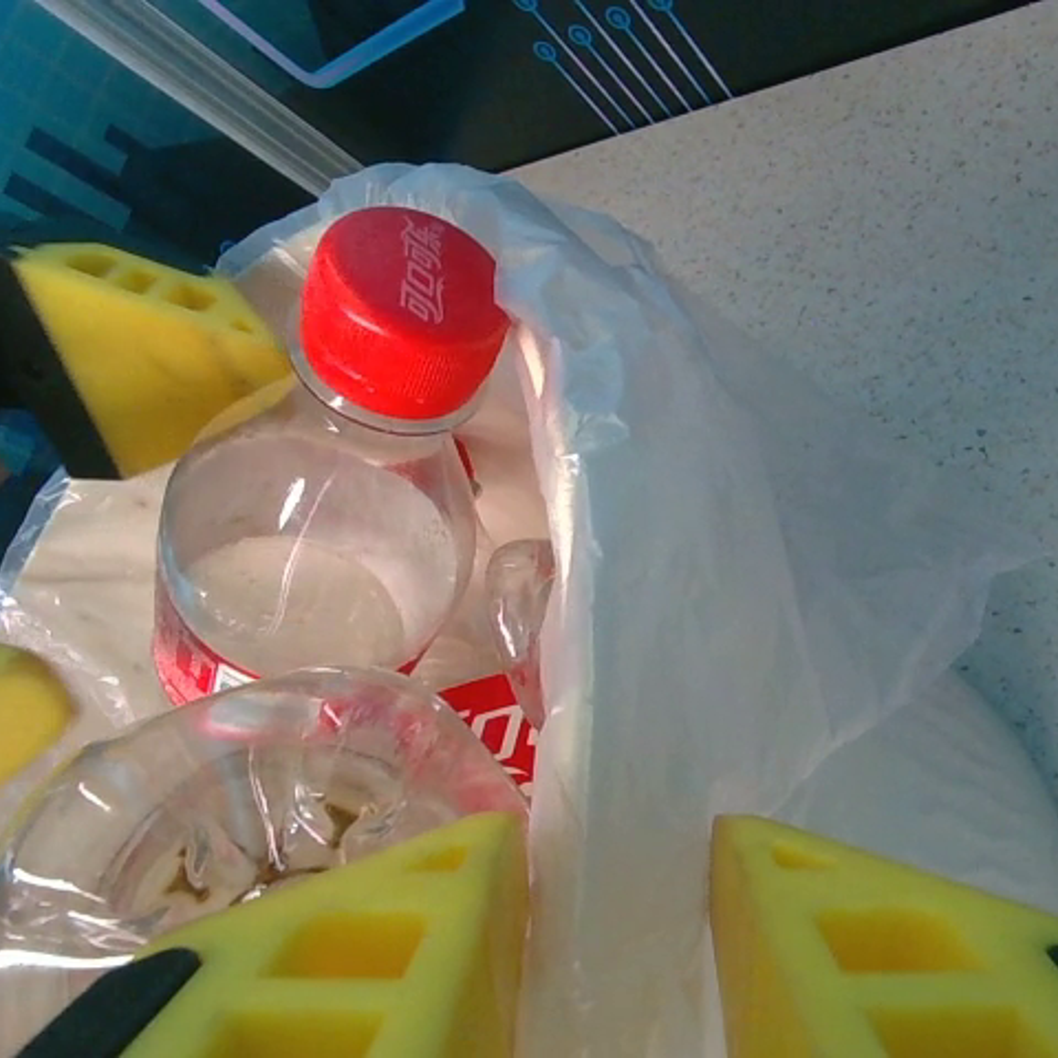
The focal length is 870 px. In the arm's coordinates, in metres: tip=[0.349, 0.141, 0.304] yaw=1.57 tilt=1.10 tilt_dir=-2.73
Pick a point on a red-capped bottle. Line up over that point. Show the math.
Red-capped bottle: pixel (369, 422)
Going straight down, the gripper lands at: (615, 858)
Gap right in the image ≈ -0.034 m
Gap up in the image ≈ 0.064 m
Image right, in the arm's axes = (cos(yaw), sin(yaw)) = (cos(1.57), sin(1.57)) = (0.001, 1.000)
Image up, in the arm's axes = (-sin(yaw), cos(yaw)) = (-1.000, 0.001)
Move = gap right × image right + gap up × image up = -0.034 × (0.001, 1.000) + 0.064 × (-1.000, 0.001) = (-0.064, -0.034) m
New position = tip + move = (0.349, 0.141) + (-0.064, -0.034) = (0.285, 0.107) m
Distance to move = √((-0.064)² + (-0.034)²) = 0.072 m
Lined up before moving (within 0.02 m)? 0.072 ≥ 0.02, so no
